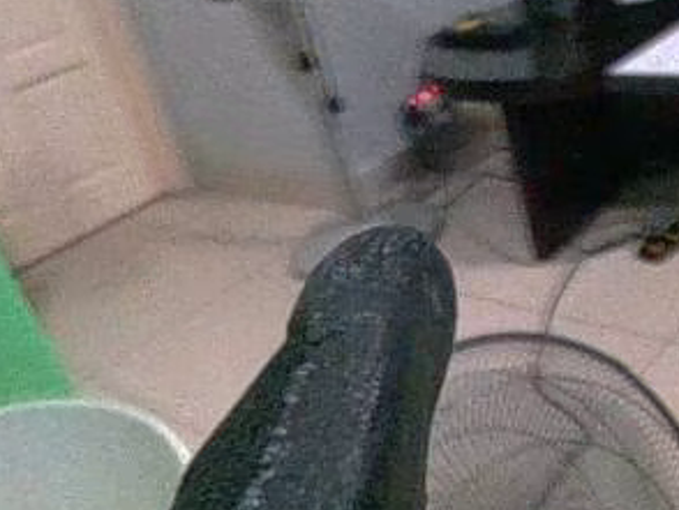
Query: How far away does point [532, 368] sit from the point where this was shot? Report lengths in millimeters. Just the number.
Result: 784
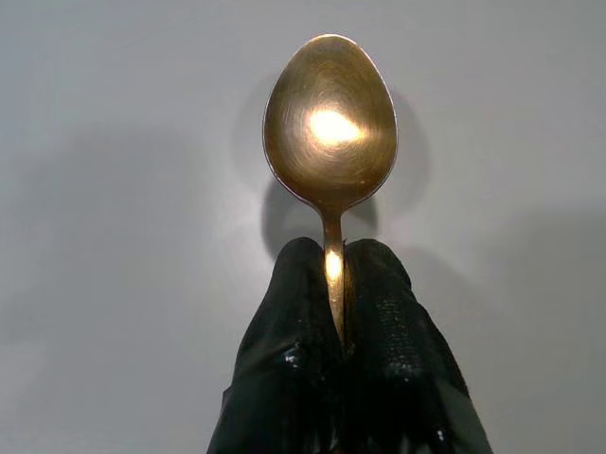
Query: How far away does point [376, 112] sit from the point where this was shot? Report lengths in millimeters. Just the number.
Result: 116
